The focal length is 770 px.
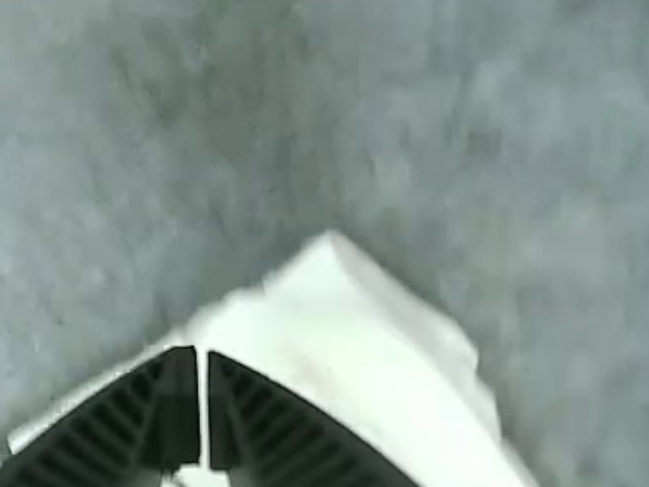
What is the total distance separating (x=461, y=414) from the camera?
19.4cm

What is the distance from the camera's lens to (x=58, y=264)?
0.21 m

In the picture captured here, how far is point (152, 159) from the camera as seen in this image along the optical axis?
214 mm

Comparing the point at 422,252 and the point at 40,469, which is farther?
the point at 422,252

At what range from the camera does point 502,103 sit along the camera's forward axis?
21.7cm

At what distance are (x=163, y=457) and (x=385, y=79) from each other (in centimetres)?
13.4

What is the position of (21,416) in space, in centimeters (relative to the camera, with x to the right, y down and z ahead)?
(-8.5, 4.9, 21.0)

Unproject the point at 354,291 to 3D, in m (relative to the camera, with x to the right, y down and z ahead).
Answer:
(0.007, 0.012, 0.193)

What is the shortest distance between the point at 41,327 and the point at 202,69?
0.09 metres

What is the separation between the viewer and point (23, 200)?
0.697ft

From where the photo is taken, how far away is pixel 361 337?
0.631 ft

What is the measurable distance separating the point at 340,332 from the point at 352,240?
0.105 feet

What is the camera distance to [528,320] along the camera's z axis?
0.21 metres

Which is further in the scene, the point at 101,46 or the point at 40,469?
the point at 101,46

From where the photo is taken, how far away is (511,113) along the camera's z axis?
21.7 centimetres

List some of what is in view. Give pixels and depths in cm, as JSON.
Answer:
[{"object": "white shirt", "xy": [385, 375], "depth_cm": 19.3}]

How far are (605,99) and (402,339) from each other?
8.8 cm
